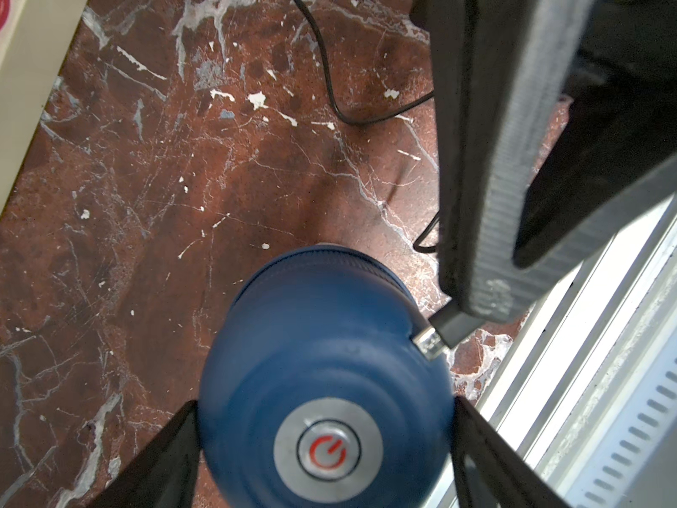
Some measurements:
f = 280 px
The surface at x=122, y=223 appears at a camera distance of 17 centimeters.
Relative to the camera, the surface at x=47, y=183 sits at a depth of 16 centimeters.
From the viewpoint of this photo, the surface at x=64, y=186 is 17 centimeters away.
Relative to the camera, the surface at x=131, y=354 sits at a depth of 18 centimeters.
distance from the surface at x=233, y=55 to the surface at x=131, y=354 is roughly 19 centimeters
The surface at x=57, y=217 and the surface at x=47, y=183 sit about 2 centimeters from each other.
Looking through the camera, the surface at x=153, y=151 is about 17 centimeters away.
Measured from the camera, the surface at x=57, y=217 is 17 centimeters away.
